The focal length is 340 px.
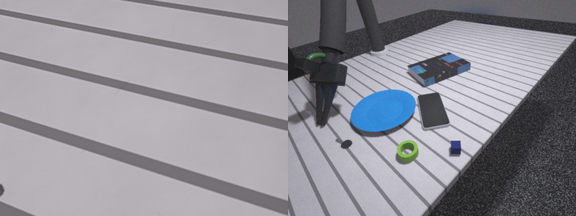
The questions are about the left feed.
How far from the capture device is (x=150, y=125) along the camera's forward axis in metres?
0.19

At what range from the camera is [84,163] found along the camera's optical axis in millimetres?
182

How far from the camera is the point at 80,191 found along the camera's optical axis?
172 mm

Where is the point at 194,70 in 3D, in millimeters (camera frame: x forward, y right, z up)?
(214, 32, 24)

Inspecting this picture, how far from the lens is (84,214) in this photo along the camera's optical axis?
0.16 meters

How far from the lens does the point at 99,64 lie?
23.1 centimetres

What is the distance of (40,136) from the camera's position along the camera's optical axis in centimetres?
19.8

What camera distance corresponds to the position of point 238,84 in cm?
20.0

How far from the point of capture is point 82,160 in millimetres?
183

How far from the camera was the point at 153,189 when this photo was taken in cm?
16.5
